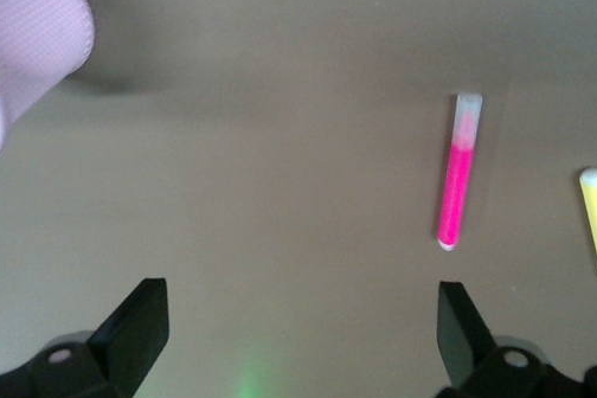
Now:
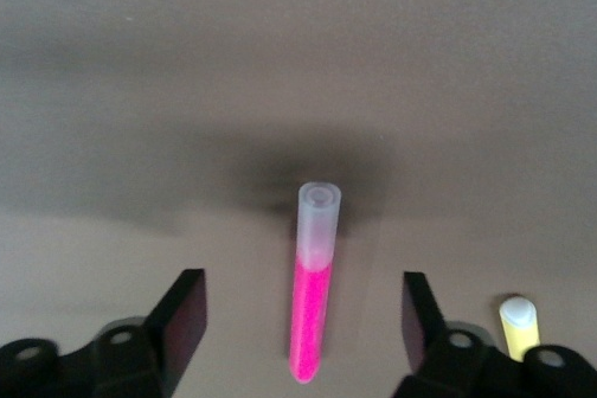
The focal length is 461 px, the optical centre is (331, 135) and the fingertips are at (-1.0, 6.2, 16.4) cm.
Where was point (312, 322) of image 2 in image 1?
[458, 193]
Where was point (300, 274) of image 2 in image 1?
[455, 153]
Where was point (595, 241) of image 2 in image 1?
out of view
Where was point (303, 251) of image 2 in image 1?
[458, 136]
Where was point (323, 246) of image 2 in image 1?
[471, 132]
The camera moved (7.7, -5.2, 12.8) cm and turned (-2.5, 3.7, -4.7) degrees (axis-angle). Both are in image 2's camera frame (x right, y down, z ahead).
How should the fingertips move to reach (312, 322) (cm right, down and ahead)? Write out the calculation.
Same point in image 1: (458, 193)
Lens distortion: small
With the camera's turn undone = (458, 193) rotated by (2.5, -3.7, 4.7) degrees = (422, 181)
Parallax in y = 181 - 322 = -141 px
Pixels from centre = 181 - 135 = 46 px
Depth = (focal length × move down - pixels from centre × move ahead) / parallax = (461 × (-5.2) - 46 × 12.8) / (-141) = (-2397.2 - 588.8) / (-141) = -2986 / (-141) = 21.2 cm
Right of the camera = (x - centre x) × depth / focal length = (312 - 331) × 21.2 / 461 = -0.9 cm
Down from the camera = (y - centre y) × depth / focal length = (322 - 135) × 21.2 / 461 = 8.6 cm
Offset = (right, down, depth) - fingertips = (-0.9, 8.6, 21.2) - (-1.0, 6.2, 16.4) = (0.1, 2.4, 4.8) cm
Between the fingers? no
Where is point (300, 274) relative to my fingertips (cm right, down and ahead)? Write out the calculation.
Same point in image 1: (455, 153)
Lens distortion: small
With the camera's turn undone = (455, 153) rotated by (2.5, -3.7, 4.7) degrees = (422, 141)
Parallax in y = 141 - 274 = -133 px
Pixels from centre = 141 - 135 = 6 px
Depth = (focal length × move down - pixels from centre × move ahead) / parallax = (461 × (-5.2) - 6 × 12.8) / (-133) = (-2397.2 - 76.8) / (-133) = -2474 / (-133) = 18.6 cm
Right of the camera = (x - centre x) × depth / focal length = (300 - 331) × 18.6 / 461 = -1.3 cm
Down from the camera = (y - centre y) × depth / focal length = (274 - 135) × 18.6 / 461 = 5.6 cm
Offset = (right, down, depth) - fingertips = (-1.3, 5.6, 18.6) - (-1.0, 6.2, 16.4) = (-0.3, -0.6, 2.2) cm
Between the fingers? no
